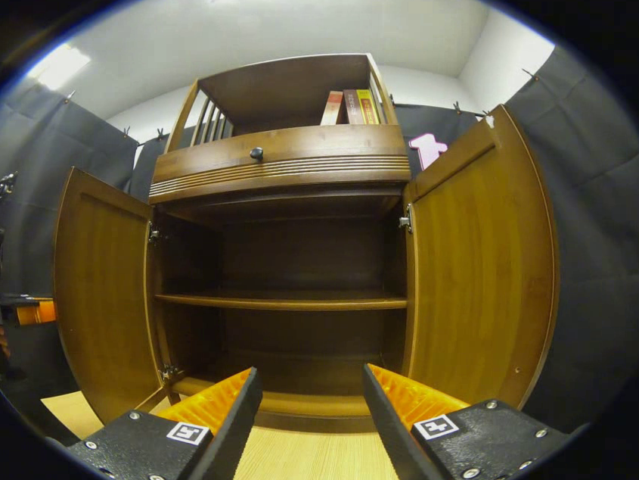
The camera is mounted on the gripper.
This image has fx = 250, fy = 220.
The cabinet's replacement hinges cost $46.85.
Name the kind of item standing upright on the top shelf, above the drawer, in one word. Books
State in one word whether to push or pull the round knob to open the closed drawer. Pull
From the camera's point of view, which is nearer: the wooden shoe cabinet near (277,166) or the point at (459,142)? The point at (459,142) is closer to the camera.
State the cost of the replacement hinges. $46.85
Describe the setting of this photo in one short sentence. A wooden cabinet with open doors stands in a room lined with dark curtains.
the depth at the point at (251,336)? It's roughly 82.1 centimetres from the lens.
